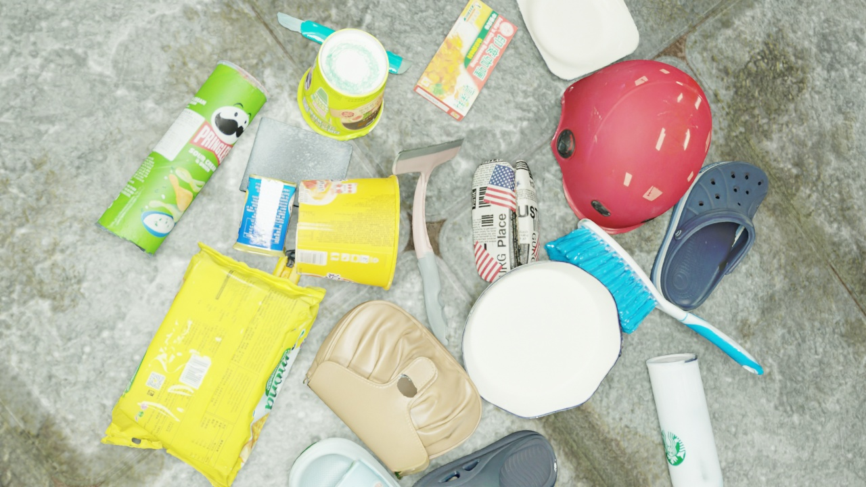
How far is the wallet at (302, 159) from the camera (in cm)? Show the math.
Edge pixels: (250, 154), (351, 154)
Physical size ≈ 12.6 cm
Size in the image = 351 - 250 = 101 px
Focal length ≈ 620 px
Depth = focal length · physical size / size in the image = 620 · 12.6 / 101 = 77.3 cm
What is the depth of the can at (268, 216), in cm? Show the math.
Edge pixels: (272, 178), (258, 254)
Physical size ≈ 8.7 cm
Size in the image = √((272 - 258)² + (254 - 178)²) = 77 px
Depth = focal length · physical size / size in the image = 620 · 8.7 / 77 = 70.1 cm
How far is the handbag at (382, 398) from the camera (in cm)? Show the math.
Edge pixels: (338, 322), (458, 446)
Physical size ≈ 20.3 cm
Size in the image = √((458 - 338)² + (446 - 322)²) = 173 px
Depth = focal length · physical size / size in the image = 620 · 20.3 / 173 = 72.8 cm
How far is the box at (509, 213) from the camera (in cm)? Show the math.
Edge pixels: (488, 161), (494, 281)
Physical size ≈ 15.9 cm
Size in the image = √((494 - 488)² + (281 - 161)²) = 120 px
Depth = focal length · physical size / size in the image = 620 · 15.9 / 120 = 82.2 cm
